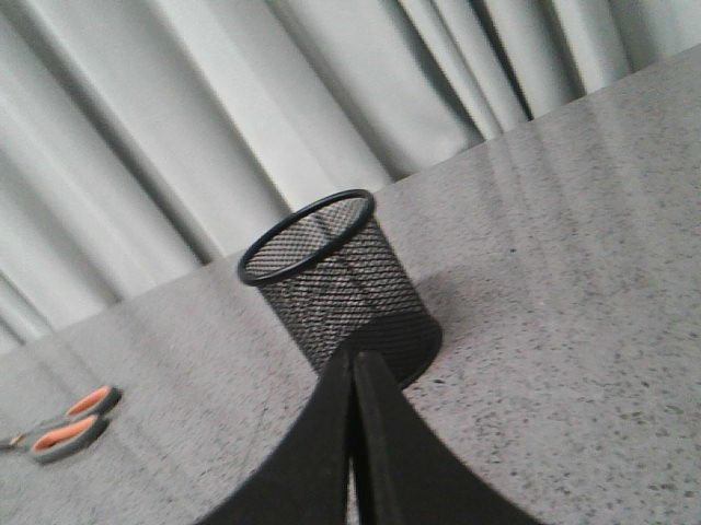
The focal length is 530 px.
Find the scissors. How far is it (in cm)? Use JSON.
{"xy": [68, 421], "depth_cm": 46.7}
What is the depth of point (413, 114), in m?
0.625
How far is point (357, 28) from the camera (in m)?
0.588
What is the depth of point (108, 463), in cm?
38.8
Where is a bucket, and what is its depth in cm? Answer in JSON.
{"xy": [337, 289], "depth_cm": 27.2}
